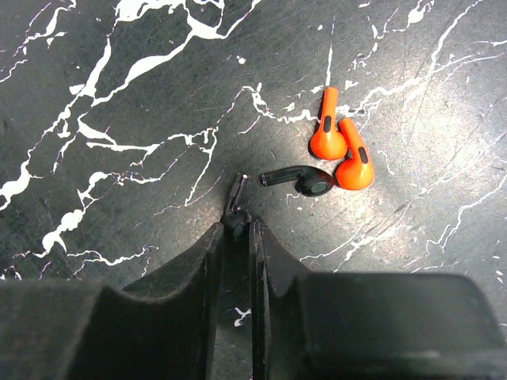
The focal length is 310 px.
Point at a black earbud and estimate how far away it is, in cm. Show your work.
Position in the image: (314, 182)
Endpoints: (269, 171), (332, 186)
Span in pixels = √((332 - 269)² + (186 - 171)²) = 65 px
True span ≈ 3.0 cm
Depth = focal length × true span / span in pixels = 310 × 3.0 / 65 = 14.3 cm
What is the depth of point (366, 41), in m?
0.143
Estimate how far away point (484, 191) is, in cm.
14.5
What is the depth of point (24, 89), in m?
0.155
